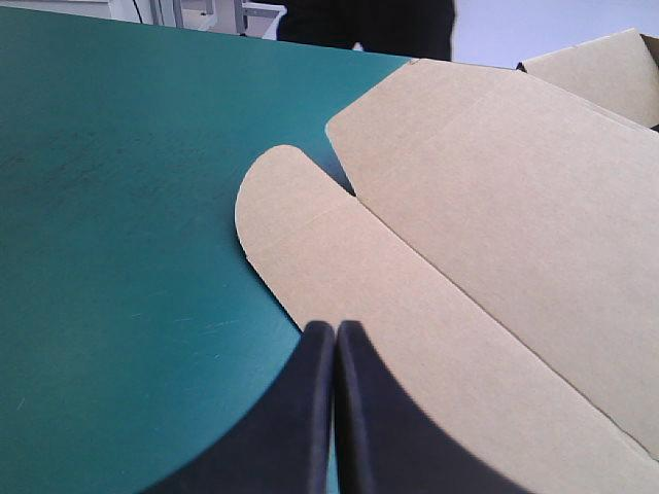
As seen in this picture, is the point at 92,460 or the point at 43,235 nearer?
the point at 92,460

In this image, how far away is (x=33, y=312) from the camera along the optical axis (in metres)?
0.331

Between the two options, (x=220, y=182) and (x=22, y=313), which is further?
(x=220, y=182)

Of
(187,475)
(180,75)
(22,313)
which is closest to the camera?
(187,475)

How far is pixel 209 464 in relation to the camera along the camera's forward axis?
0.213 ft

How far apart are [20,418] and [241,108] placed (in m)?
0.381

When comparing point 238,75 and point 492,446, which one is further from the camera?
point 238,75

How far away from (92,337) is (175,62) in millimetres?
439

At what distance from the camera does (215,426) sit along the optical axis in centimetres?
27.7

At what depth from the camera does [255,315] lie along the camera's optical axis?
0.338m

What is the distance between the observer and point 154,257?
376mm

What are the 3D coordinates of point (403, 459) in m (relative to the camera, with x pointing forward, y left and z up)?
(0.067, -0.010, -0.031)

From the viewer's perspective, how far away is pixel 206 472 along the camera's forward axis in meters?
0.063

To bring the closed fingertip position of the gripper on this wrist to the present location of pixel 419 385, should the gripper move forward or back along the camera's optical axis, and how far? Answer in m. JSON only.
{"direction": "forward", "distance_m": 0.168}

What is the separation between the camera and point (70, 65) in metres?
0.628

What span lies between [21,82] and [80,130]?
146mm

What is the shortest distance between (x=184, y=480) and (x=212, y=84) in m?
0.595

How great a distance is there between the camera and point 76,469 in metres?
0.255

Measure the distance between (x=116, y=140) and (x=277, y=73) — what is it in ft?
0.750

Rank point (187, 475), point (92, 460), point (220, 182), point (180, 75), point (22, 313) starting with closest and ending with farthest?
point (187, 475)
point (92, 460)
point (22, 313)
point (220, 182)
point (180, 75)

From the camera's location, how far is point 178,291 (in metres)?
0.351

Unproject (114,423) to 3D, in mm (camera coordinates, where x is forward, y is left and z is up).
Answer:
(275, 114, -108)

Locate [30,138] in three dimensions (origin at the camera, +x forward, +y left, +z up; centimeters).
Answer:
(49.4, 28.6, 8.1)

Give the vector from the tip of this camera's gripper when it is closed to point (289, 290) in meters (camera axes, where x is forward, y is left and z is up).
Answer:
(0.229, 0.028, -0.015)

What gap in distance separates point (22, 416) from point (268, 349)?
13.6 centimetres

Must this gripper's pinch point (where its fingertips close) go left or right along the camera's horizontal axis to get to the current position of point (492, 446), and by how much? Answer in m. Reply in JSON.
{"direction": "right", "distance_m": 0.083}

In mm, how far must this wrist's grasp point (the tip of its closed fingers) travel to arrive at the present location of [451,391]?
186
